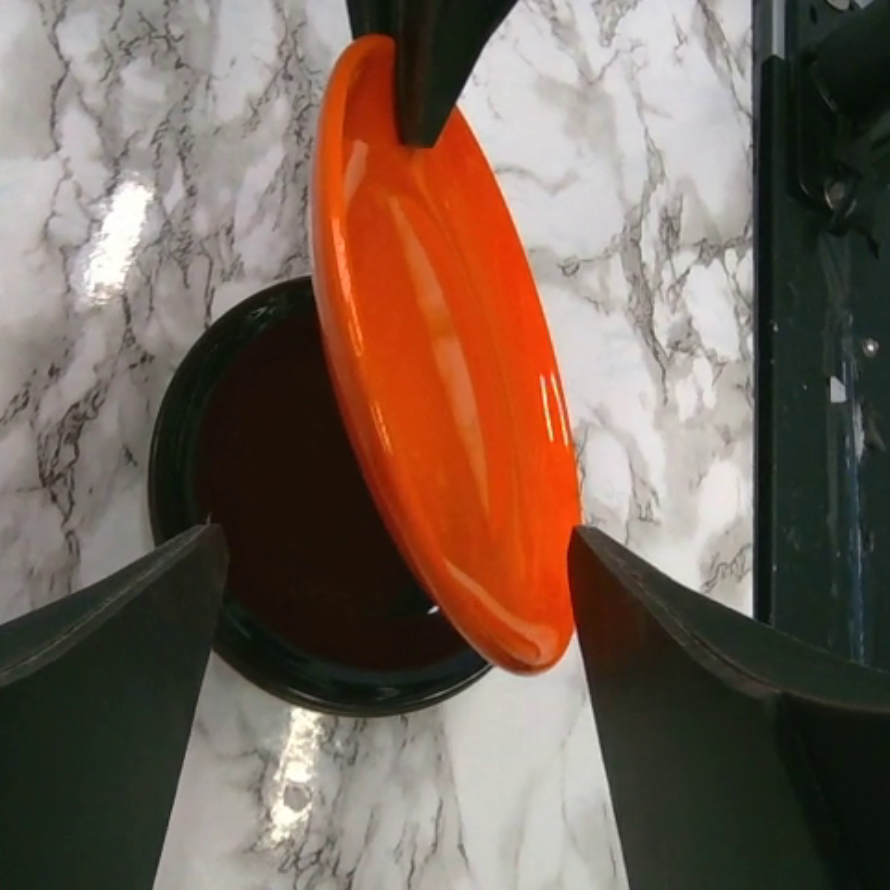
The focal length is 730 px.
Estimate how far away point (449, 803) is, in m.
0.259
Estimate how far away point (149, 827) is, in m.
0.111
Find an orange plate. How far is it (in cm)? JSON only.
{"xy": [440, 347], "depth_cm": 19.2}
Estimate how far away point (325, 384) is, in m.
0.260
